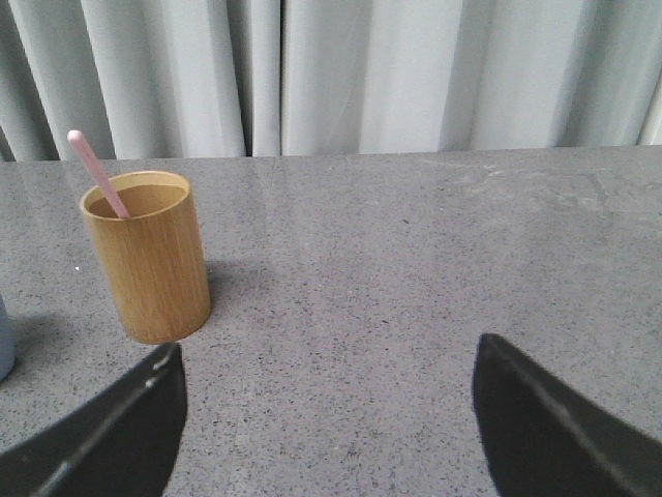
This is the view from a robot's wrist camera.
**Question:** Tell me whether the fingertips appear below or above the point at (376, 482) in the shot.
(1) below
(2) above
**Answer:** 2

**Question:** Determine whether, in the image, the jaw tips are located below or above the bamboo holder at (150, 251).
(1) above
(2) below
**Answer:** 2

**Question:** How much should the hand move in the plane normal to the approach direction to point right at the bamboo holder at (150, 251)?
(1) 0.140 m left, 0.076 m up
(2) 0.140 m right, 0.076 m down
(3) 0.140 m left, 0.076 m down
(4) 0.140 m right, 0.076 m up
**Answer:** 3

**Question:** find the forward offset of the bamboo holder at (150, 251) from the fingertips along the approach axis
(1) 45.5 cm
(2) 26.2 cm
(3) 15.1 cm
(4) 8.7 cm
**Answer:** 2

